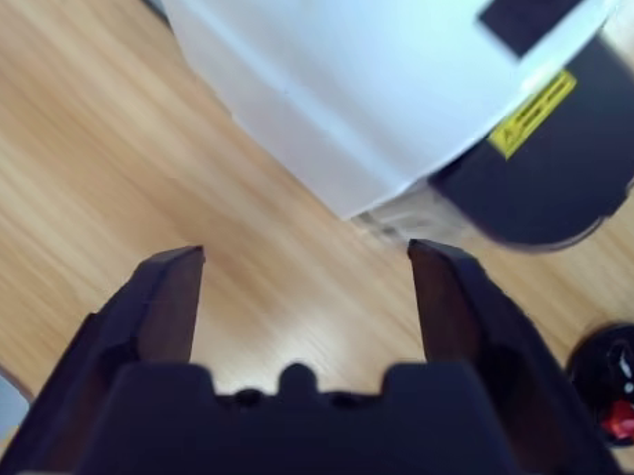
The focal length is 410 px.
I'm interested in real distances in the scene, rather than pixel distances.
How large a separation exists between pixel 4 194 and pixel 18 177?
0.055 feet

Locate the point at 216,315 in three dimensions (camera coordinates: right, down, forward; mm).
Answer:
(-82, 63, 324)

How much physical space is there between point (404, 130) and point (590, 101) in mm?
90

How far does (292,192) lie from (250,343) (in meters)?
0.128

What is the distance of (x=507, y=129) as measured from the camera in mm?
182

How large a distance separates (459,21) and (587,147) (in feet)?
0.317

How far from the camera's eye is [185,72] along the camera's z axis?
0.332 m

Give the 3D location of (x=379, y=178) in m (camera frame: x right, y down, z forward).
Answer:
(0.030, -0.028, 0.203)

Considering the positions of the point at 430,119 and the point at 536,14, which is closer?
the point at 536,14

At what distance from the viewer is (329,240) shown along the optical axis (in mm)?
340

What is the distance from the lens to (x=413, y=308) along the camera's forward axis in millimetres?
347

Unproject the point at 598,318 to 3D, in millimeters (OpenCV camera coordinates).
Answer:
(248, 72, 368)

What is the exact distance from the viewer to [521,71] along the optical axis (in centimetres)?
13.2

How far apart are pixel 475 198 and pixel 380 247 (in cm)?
17.0

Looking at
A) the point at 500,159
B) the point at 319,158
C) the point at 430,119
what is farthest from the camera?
the point at 319,158

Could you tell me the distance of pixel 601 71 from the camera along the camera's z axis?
189 mm

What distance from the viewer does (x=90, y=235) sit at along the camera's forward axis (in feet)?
1.032

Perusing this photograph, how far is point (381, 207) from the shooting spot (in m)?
0.258

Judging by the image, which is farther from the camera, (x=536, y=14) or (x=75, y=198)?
(x=75, y=198)

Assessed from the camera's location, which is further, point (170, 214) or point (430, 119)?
point (170, 214)

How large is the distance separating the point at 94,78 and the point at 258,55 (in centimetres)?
19.5

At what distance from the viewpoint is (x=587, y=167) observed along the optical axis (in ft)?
0.611

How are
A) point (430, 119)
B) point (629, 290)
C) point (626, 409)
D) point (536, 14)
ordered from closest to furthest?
point (536, 14) → point (430, 119) → point (626, 409) → point (629, 290)
